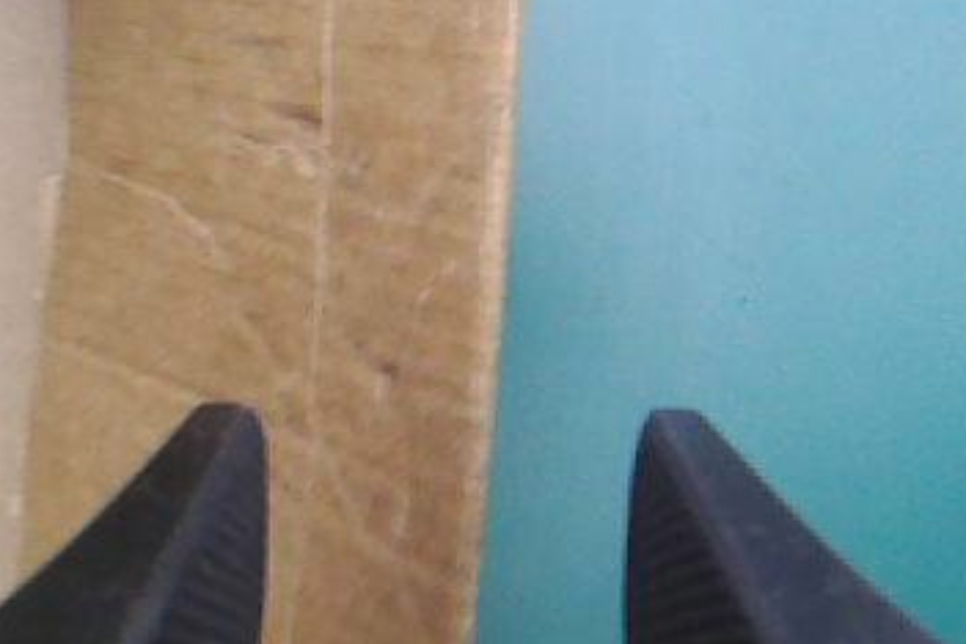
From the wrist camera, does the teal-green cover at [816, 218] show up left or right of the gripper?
right
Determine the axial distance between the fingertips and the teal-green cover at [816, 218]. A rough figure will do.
~13 centimetres
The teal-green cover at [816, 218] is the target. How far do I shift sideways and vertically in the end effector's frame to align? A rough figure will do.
right: 7 centimetres / down: 3 centimetres
